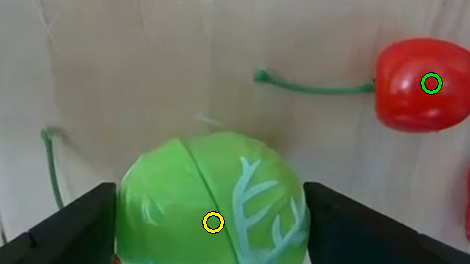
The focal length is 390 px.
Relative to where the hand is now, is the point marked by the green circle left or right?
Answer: Right
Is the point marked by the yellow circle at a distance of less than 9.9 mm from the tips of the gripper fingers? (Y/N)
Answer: N
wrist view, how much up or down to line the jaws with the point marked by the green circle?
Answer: 35 mm up
